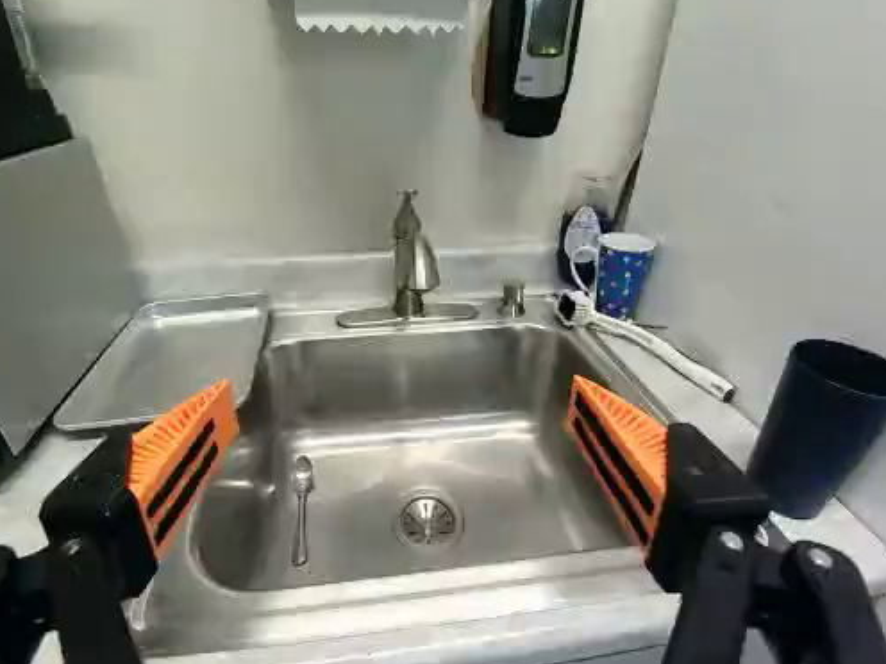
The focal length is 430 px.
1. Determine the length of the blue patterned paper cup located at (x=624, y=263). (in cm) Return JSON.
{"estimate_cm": 14.5}
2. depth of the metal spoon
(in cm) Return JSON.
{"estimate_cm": 69.7}
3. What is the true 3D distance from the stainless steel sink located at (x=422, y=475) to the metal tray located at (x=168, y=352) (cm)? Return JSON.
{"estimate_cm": 47.3}
